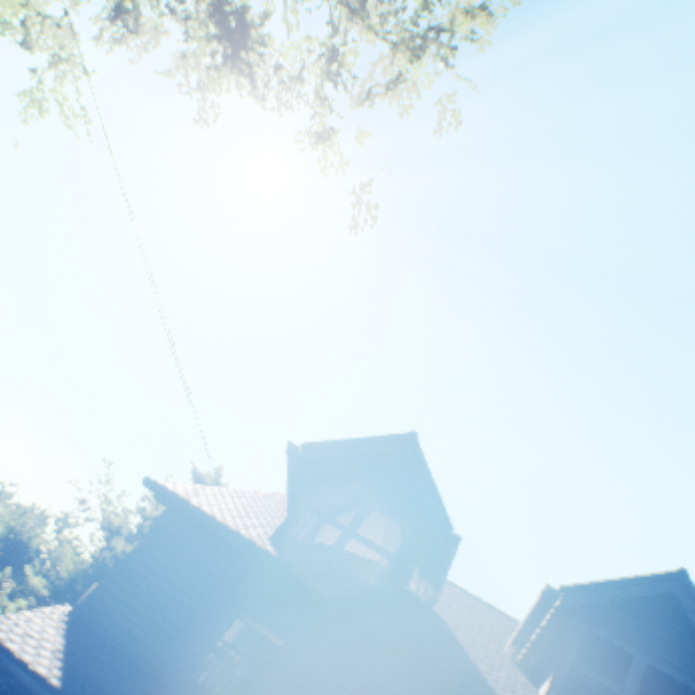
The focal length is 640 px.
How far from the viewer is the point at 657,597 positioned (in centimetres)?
1035

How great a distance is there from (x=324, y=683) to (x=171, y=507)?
3.86 m

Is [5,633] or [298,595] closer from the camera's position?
[5,633]

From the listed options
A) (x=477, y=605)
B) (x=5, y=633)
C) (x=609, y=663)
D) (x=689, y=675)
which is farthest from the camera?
(x=477, y=605)

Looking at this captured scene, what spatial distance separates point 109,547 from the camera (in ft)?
124

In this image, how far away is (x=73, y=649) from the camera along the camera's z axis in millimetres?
8193

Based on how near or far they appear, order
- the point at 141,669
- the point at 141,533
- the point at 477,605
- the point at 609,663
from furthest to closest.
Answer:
the point at 141,533
the point at 477,605
the point at 609,663
the point at 141,669

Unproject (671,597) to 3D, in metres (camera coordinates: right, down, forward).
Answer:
(5.35, 4.21, 10.22)

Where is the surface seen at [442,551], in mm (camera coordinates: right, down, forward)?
(1625, 3562, 10546)

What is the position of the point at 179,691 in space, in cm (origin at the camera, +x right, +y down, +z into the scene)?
(-241, 499, 840)

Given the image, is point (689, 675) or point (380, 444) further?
point (380, 444)

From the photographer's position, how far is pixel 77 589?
3762 centimetres

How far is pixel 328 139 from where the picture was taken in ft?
40.0

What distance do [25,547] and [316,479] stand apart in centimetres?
7530

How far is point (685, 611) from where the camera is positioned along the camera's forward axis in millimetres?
9651

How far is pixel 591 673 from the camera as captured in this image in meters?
9.30

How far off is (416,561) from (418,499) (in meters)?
1.84

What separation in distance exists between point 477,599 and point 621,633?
18.7ft

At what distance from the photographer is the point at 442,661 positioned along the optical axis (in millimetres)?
8598

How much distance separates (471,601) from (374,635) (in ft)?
20.1

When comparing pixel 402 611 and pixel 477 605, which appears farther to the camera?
pixel 477 605

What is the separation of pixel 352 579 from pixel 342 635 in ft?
3.67

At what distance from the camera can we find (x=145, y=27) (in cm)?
1906
